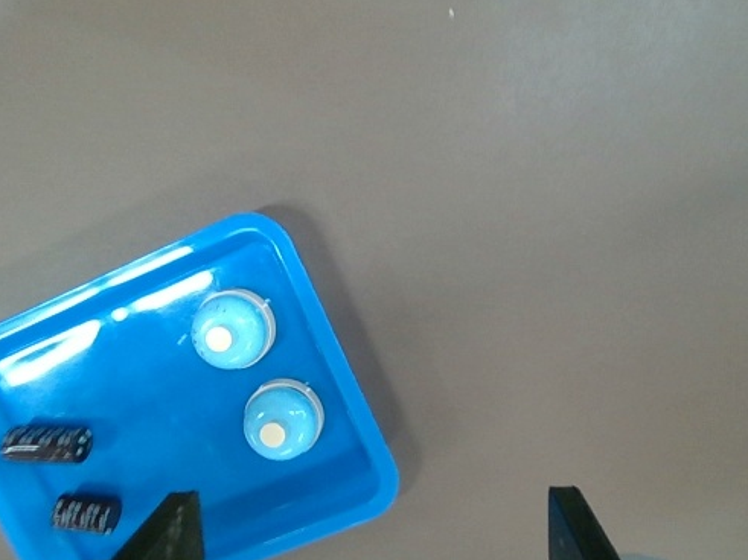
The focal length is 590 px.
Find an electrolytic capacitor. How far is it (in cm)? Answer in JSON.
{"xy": [32, 443], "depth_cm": 47.5}
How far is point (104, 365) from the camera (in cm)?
49.1
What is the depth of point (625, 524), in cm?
49.4
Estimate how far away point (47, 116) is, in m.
0.464
